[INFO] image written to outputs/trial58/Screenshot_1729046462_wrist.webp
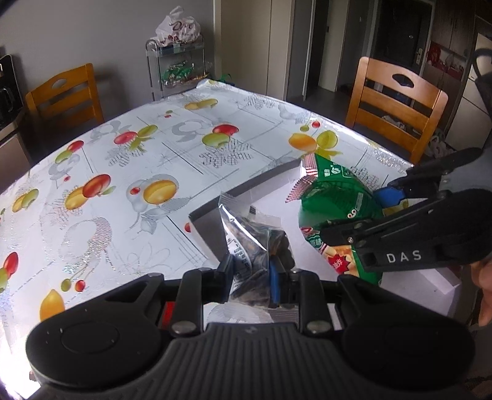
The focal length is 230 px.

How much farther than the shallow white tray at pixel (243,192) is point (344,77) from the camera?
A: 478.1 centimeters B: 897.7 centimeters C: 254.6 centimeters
C
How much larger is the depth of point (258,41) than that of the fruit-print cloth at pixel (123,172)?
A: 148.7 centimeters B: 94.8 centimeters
A
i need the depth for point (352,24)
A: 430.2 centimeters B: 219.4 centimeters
B
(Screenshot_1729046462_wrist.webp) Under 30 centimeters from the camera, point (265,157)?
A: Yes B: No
B
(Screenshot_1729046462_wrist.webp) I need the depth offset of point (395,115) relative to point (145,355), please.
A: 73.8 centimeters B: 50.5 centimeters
A
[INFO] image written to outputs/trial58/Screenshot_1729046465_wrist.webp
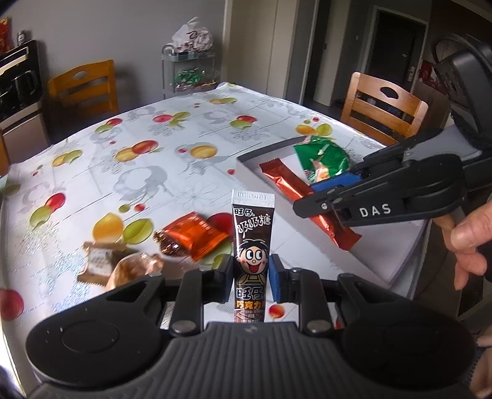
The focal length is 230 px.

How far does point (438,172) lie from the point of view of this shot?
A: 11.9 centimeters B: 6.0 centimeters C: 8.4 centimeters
C
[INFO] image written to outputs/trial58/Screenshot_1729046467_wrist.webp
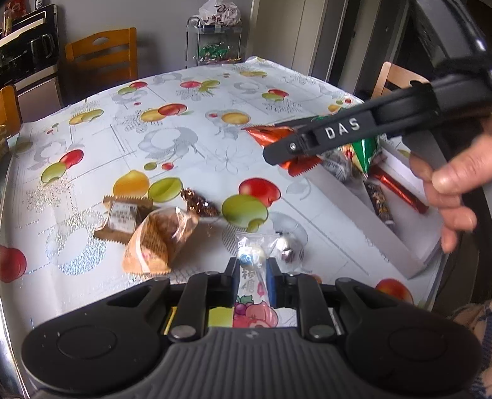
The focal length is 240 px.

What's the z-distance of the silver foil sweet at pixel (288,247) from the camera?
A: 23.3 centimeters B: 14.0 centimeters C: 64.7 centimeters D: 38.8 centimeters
A
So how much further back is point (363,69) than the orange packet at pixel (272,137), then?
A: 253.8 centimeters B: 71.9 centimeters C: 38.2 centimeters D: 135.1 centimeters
A
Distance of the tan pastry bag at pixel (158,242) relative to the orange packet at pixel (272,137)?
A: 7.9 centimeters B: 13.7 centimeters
B
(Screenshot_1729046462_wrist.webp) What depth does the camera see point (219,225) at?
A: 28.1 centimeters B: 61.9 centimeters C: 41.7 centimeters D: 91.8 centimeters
A
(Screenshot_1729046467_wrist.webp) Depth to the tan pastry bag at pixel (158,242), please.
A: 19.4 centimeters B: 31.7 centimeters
A
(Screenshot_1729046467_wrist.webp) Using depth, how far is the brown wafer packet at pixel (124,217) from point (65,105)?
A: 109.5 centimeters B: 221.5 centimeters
A
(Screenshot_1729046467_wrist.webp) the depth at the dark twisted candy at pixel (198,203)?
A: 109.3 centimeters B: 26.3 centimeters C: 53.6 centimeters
B
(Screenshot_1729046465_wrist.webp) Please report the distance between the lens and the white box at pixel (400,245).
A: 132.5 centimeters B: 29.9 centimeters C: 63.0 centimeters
B
